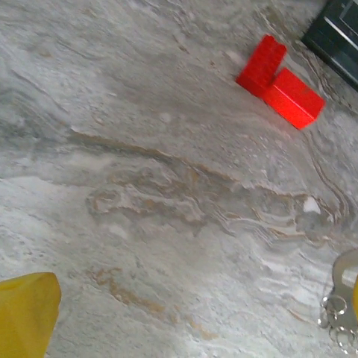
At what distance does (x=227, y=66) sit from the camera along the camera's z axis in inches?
12.51

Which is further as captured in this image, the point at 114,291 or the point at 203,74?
the point at 203,74

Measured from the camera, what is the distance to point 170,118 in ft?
0.94

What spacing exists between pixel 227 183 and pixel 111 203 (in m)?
0.11

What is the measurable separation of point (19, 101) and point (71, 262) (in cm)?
14.3

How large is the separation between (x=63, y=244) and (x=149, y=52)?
199 millimetres

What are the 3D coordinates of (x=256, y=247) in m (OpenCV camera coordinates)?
(0.076, 0.067, 0.280)

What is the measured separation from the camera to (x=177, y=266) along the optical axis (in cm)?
25.9

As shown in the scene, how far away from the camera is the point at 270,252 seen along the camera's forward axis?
28.2 centimetres

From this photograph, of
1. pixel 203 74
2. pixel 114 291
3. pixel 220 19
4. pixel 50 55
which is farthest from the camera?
pixel 220 19

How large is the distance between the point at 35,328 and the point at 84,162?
0.615 feet

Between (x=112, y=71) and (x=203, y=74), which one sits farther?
(x=203, y=74)

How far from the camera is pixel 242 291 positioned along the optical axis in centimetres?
26.7

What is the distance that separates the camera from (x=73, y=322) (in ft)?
0.76

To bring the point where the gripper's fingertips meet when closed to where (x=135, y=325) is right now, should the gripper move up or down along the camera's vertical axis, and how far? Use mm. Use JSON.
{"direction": "down", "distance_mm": 84}

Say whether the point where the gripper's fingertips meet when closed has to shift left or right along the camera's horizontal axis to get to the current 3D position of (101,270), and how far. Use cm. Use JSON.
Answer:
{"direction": "left", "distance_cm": 7.1}

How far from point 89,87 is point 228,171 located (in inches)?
6.06

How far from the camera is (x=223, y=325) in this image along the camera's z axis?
0.26m

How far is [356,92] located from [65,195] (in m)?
0.36

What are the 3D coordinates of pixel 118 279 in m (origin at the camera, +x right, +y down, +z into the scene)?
(-0.049, 0.083, 0.245)

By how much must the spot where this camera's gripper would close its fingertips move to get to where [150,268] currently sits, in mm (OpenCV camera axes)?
(-33, 41, 161)

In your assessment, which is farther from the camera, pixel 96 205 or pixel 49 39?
pixel 49 39

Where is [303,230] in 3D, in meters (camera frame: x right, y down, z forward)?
(0.131, 0.053, 0.297)

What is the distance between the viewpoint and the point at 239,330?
259 mm

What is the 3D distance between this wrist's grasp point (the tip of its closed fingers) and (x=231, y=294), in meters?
0.19

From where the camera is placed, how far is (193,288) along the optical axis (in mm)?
258

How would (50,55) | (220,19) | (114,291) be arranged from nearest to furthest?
(114,291)
(50,55)
(220,19)
